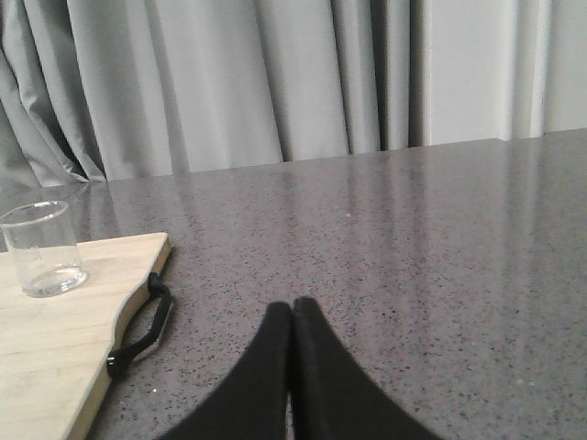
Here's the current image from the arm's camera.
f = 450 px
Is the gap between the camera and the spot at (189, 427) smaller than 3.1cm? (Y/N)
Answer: N
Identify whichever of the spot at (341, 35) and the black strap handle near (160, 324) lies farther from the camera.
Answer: The spot at (341, 35)
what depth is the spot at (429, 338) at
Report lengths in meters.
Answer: Approximately 0.272m
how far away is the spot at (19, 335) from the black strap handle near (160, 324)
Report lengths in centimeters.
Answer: Approximately 8.8cm
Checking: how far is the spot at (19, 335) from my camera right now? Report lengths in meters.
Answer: Approximately 0.291m
